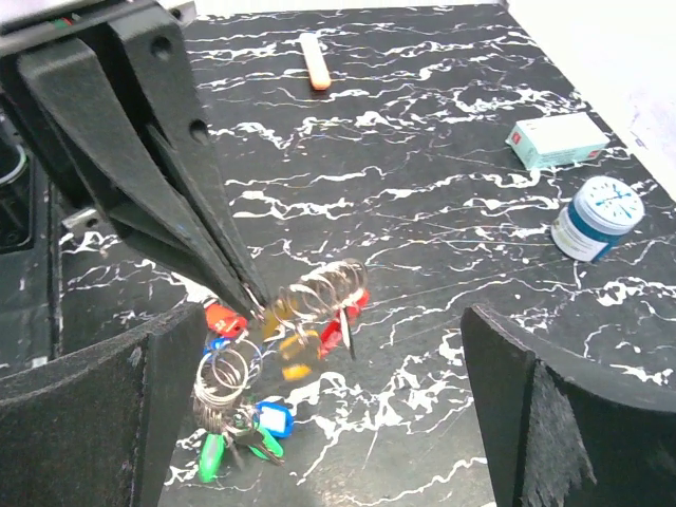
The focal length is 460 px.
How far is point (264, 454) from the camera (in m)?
0.341
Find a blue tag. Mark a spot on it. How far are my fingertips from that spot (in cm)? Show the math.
Where the fingertips would meet: pixel (331, 312), depth ≈ 14.9 cm
Blue tag: pixel (275, 417), depth ≈ 33.9 cm
Ahead = object depth − fingertip depth = 33.9 − 14.9 = 19.0 cm
Right of the fingertips ≈ -5.2 cm
Down from the fingertips ≈ 10.1 cm
Straight-line distance = √(ahead² + right² + down²) = √(19.0² + (-5.2)² + 10.1²) = 22.1 cm
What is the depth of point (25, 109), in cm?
15.6
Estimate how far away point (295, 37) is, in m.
0.660
